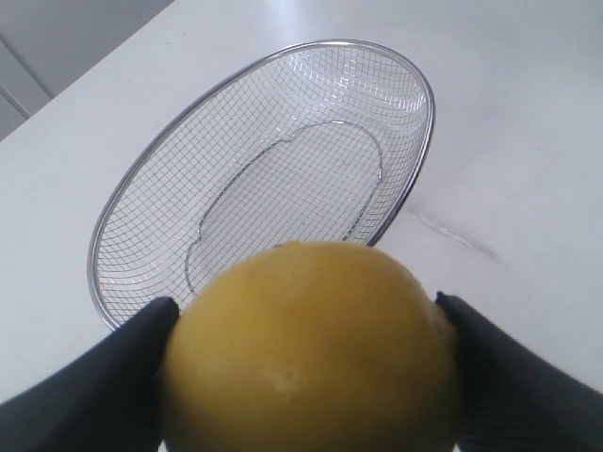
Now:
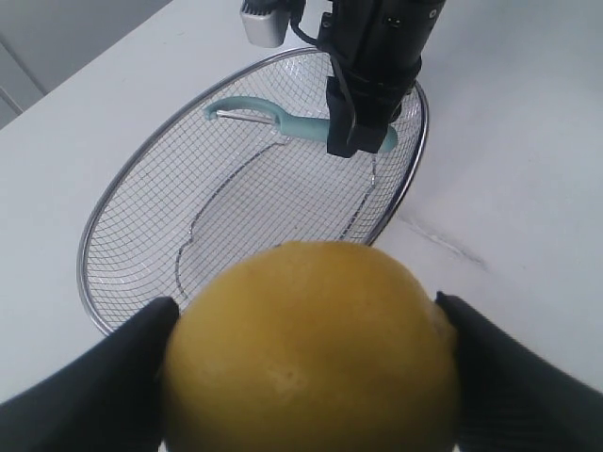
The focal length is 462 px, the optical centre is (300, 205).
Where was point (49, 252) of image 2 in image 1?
[60, 255]
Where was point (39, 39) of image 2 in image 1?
[44, 43]
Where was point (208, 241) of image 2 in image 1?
[217, 239]
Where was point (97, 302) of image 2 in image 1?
[108, 302]
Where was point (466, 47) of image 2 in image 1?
[471, 37]
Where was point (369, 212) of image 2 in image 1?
[377, 206]
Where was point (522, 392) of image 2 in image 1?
on the gripper
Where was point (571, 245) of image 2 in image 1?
[583, 234]
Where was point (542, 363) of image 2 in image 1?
on the gripper
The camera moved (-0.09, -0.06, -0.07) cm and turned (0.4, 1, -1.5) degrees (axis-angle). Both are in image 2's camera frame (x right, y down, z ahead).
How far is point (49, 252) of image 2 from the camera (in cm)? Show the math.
In image 1: (60, 255)
Lens distortion: small
Corrected for the turn = (60, 255) rotated by (-0.4, -1, 1.5) degrees = (48, 252)
Disparity in x = 48 - 49 = -1 px, too small to triangulate
Depth ~ 43.5 cm
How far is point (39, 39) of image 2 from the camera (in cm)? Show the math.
In image 1: (44, 43)
Lens distortion: small
Corrected for the turn = (44, 43) rotated by (-0.4, -1, 1.5) degrees = (38, 38)
Disparity in x = 38 - 39 = -1 px, too small to triangulate
Depth ~ 81.9 cm
